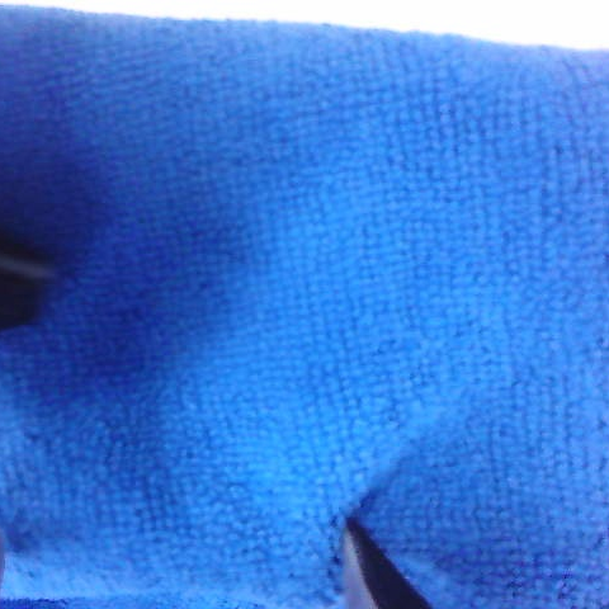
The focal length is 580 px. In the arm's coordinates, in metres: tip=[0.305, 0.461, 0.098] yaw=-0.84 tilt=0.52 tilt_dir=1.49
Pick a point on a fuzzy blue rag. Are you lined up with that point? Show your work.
Fuzzy blue rag: pixel (334, 244)
Where the gripper would land: (182, 513)
Error right in the picture ≈ 0.022 m
Error up in the picture ≈ 0.046 m
Picture right, in the arm's axes = (cos(yaw), sin(yaw)) = (cos(-0.84), sin(-0.84)) = (0.667, -0.745)
Picture up, in the arm's axes = (-sin(yaw), cos(yaw)) = (0.745, 0.667)
Move = error right · picture right + error up · picture up = 0.022 · (0.667, -0.745) + 0.046 · (0.745, 0.667) = (0.049, 0.014) m
New position = tip + move = (0.305, 0.461) + (0.049, 0.014) = (0.354, 0.475) m
Length of the move = √(0.049² + 0.014²) = 0.051 m
Lined up (within 0.02 m)? 0.051 ≥ 0.02, so no
